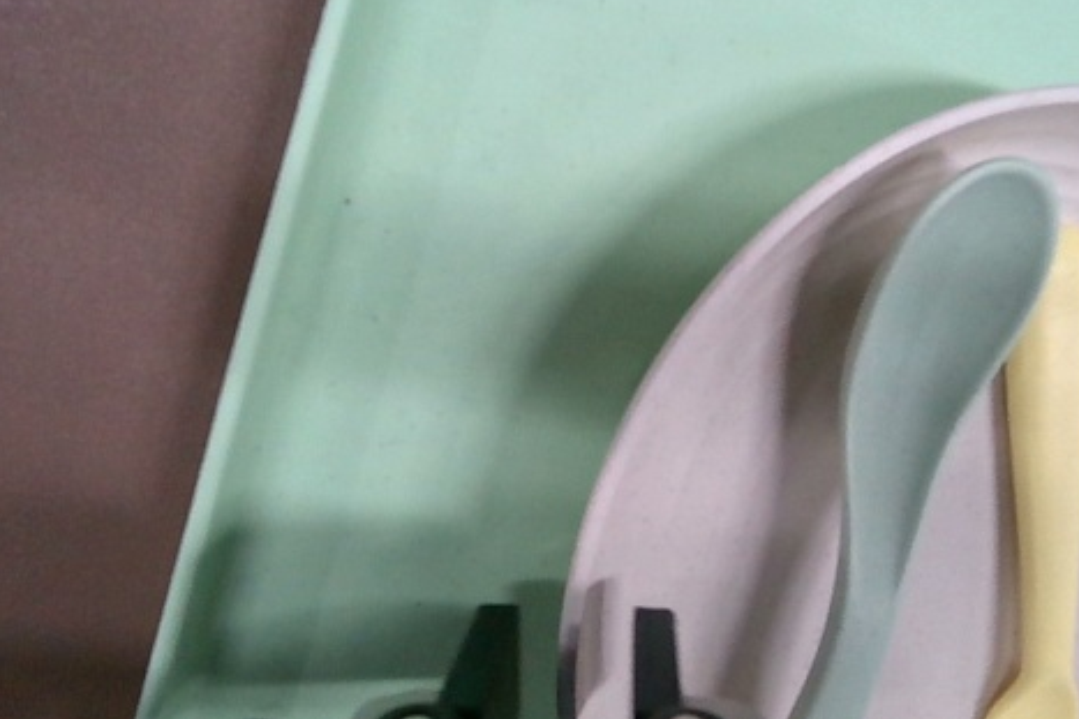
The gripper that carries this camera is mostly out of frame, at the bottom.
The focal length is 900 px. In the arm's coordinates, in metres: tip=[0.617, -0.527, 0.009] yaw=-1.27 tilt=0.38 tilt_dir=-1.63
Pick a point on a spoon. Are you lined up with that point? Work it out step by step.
Spoon: pixel (950, 301)
Going straight down, the gripper lands at: (574, 695)
Gap right in the image ≈ 0.076 m
Gap up in the image ≈ 0.067 m
Image right, in the arm's axes = (cos(yaw), sin(yaw)) = (cos(-1.27), sin(-1.27)) = (0.296, -0.955)
Image up, in the arm's axes = (-sin(yaw), cos(yaw)) = (0.955, 0.296)
Move = gap right × image right + gap up × image up = 0.076 × (0.296, -0.955) + 0.067 × (0.955, 0.296) = (0.086, -0.053) m
Target = tip + move = (0.617, -0.527) + (0.086, -0.053) = (0.703, -0.580) m
Distance to move = √(0.086² + (-0.053)²) = 0.101 m
Lined up (within 0.02 m)? 0.101 ≥ 0.02, so no
